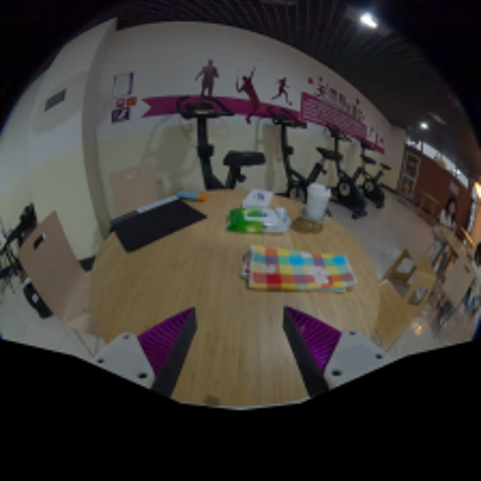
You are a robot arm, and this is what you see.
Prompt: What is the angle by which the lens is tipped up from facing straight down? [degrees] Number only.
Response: 55

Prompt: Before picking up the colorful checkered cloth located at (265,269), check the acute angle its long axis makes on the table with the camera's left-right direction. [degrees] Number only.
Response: 4

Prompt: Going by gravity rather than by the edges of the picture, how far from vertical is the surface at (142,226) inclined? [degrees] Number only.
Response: 86

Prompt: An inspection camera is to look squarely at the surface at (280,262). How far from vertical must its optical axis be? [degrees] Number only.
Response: 2

